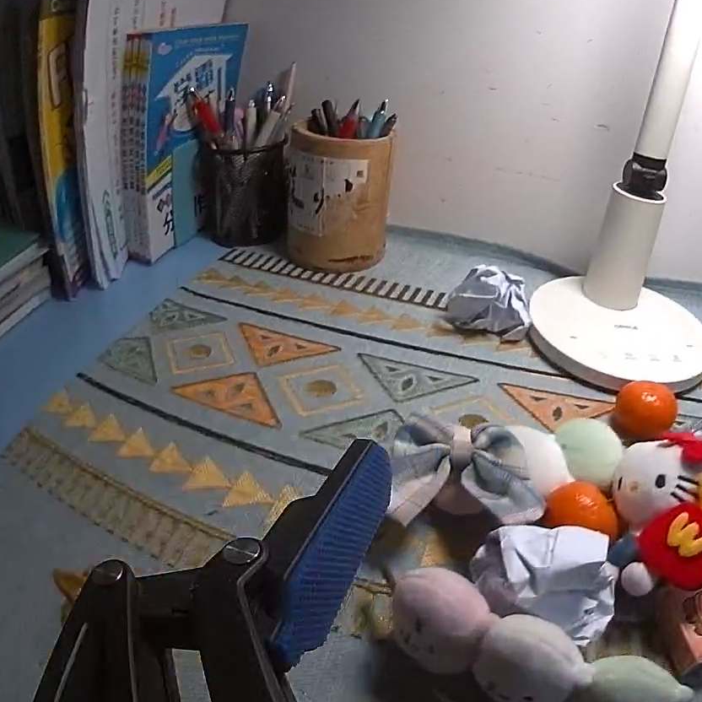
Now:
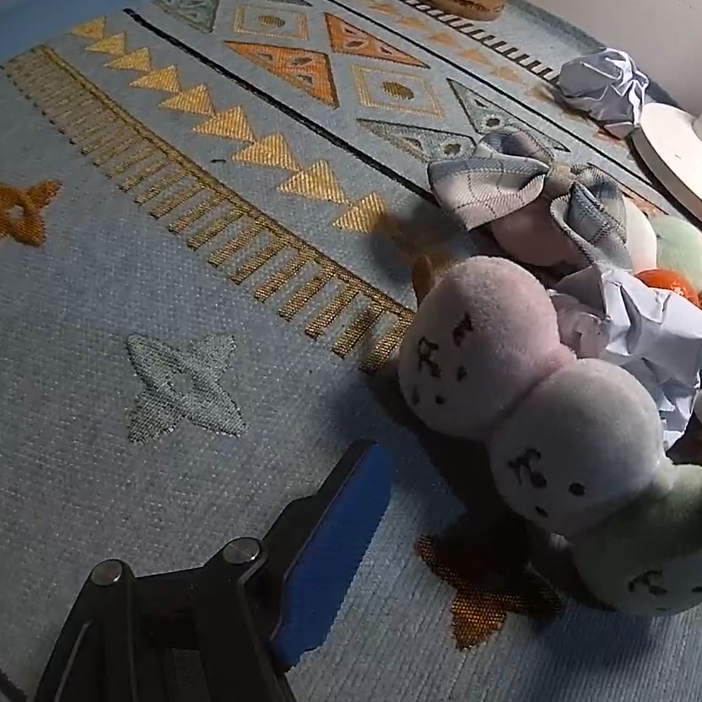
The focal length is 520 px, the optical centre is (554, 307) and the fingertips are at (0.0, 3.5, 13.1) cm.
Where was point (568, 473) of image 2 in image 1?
[519, 692]
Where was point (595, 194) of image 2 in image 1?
[493, 452]
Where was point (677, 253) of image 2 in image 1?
[582, 456]
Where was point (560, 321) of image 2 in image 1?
[483, 585]
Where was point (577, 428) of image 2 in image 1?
[509, 669]
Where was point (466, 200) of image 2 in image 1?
[396, 504]
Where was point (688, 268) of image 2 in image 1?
[596, 464]
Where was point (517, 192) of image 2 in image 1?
[433, 477]
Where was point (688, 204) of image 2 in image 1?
[593, 379]
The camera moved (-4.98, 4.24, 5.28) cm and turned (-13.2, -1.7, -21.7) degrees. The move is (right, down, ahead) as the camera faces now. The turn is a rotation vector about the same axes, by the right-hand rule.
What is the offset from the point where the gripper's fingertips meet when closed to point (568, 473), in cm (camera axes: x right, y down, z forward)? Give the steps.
Same point in image 1: (519, 692)
Lens distortion: too large to triangulate
Depth by eye ≈ 11.3 cm
Right of the camera ≈ 0.3 cm
Down from the camera ≈ 3.8 cm
From the fingertips = (right, down, depth) - fingertips = (0.3, 3.8, 11.3) - (0.0, 3.5, 13.1) = (0.3, 0.3, -1.8) cm
Would the fingertips close on that exact spot? yes
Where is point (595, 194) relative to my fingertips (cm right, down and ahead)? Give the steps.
Same point in image 1: (493, 452)
Lens distortion: small
Without the rotation = (493, 452) rotated by (13.2, 1.7, 21.7) degrees = (484, 303)
Disparity in x = 484 - 595 = -111 px
Pixels from centre = 484 - 554 = -70 px
Depth = (focal length · move right - pixels from centre · move ahead) / disparity = (520 · (-4.98) - (-70) · 5.28) / (-111) = (-2589.6 - (-369.6)) / (-111) = -2220 / (-111) = 20.0 cm
Right of the camera = (x - centre x) · depth / focal length = (595 - 554) · 20.0 / 520 = 1.6 cm
Down from the camera = (y - centre y) · depth / focal length = (194 - 307) · 20.0 / 520 = -4.3 cm
From the fingertips = (right, down, depth) - fingertips = (1.6, -4.3, 20.0) - (0.0, 3.5, 13.1) = (1.6, -7.8, 6.9) cm
Would the fingertips close on that exact spot? no
